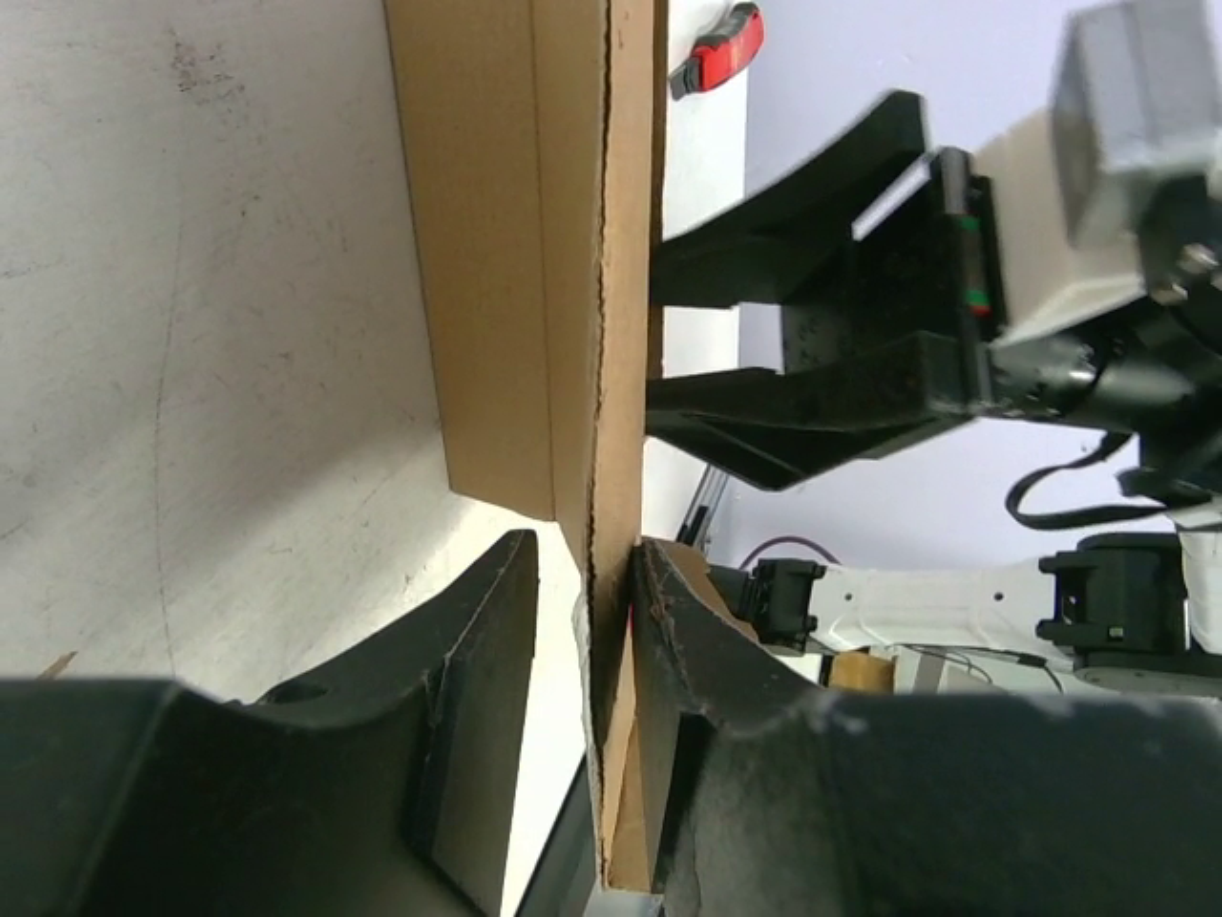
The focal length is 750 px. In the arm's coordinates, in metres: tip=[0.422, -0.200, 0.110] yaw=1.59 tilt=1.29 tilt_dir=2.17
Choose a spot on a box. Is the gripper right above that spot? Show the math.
Box: at (527, 96)
Where the gripper would land: (208, 490)
Gap right in the picture: about 0.075 m
Gap up in the picture: about 0.094 m
Picture right, in the arm's axes = (cos(yaw), sin(yaw)) = (cos(1.59), sin(1.59)) = (-0.019, 1.000)
Picture up, in the arm's axes = (-sin(yaw), cos(yaw)) = (-1.000, -0.019)
Move = gap right * picture right + gap up * picture up = 0.075 * (-0.019, 1.000) + 0.094 * (-1.000, -0.019) = (-0.095, 0.073) m
Goal = tip + move = (0.422, -0.200) + (-0.095, 0.073) = (0.327, -0.127) m
Length of the move = sqrt((-0.095)^2 + 0.073^2) = 0.120 m
Lined up (within 0.02 m)? 0.120 >= 0.02, so no
